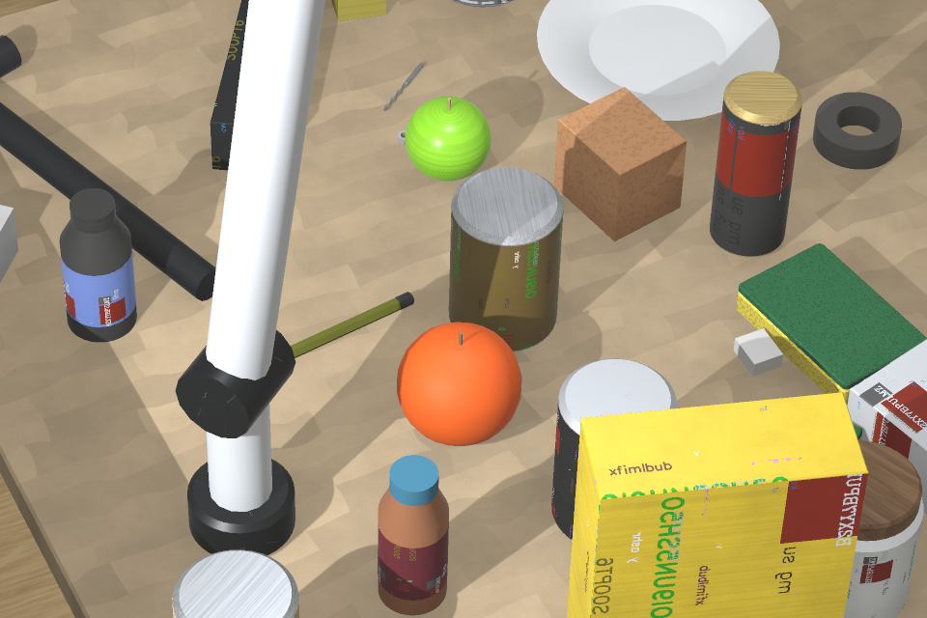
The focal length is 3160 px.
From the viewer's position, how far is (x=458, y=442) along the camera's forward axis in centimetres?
205.1

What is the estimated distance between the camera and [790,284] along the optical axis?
2156 millimetres

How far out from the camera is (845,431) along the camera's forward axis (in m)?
1.794

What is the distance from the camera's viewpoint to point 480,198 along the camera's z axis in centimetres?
208.6

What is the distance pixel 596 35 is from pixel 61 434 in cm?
54.5

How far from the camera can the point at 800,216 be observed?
7.344 ft

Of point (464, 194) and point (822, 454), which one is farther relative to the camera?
point (464, 194)

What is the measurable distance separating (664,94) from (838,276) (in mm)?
235

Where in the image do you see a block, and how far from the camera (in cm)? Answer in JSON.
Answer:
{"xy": [758, 351], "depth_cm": 212.9}

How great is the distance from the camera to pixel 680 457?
1777mm

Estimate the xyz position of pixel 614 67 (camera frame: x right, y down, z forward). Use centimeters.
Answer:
(11.2, -17.9, 234.0)

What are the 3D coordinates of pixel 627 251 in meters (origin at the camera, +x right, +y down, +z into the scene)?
(0.115, -0.040, 2.210)

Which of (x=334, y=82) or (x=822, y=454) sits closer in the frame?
(x=822, y=454)

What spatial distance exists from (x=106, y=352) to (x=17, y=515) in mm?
1150

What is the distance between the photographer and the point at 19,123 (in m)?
2.252

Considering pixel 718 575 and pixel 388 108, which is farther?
pixel 388 108

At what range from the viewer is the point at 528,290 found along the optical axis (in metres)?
2.096

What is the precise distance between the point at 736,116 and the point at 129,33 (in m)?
0.502
